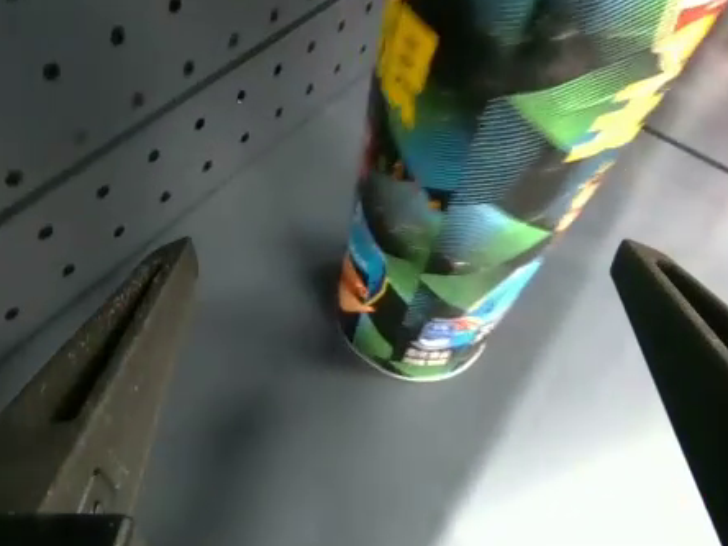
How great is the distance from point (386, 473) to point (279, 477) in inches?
1.43

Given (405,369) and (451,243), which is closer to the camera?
(451,243)

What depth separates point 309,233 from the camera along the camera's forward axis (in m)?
0.241

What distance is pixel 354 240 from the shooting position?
0.571 ft

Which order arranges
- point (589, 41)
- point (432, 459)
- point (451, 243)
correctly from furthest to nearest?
point (432, 459), point (451, 243), point (589, 41)

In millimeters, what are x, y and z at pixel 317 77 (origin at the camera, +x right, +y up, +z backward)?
(-24, 102, -282)

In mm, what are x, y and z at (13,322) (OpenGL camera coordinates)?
(-125, -18, -189)

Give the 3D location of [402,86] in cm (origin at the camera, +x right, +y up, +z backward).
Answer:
(0.9, 4.2, -12.2)

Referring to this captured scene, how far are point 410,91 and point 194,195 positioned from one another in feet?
0.483

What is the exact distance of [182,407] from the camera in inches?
7.28

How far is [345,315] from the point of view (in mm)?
204

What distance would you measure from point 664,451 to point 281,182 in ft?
0.655

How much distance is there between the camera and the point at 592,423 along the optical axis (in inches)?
8.14

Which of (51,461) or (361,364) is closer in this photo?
(51,461)

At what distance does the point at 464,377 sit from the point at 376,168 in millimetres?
100

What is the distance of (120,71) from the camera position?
17.9 centimetres

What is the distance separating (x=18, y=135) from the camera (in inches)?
6.31

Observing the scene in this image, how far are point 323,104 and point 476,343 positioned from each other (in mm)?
172

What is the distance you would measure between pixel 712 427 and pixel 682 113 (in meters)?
0.315

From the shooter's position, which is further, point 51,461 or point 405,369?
point 405,369

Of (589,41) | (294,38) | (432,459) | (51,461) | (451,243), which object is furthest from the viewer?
(294,38)

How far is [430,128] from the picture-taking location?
122 mm

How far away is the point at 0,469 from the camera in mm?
68
